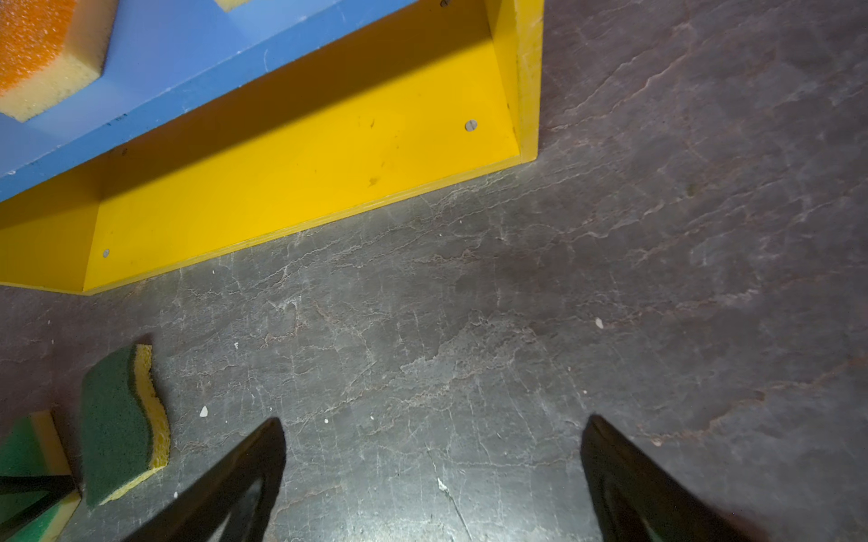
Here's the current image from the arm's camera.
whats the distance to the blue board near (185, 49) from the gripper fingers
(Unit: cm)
18.8 cm.

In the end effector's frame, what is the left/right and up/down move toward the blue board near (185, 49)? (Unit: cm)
11.4 cm left / 10.8 cm up.

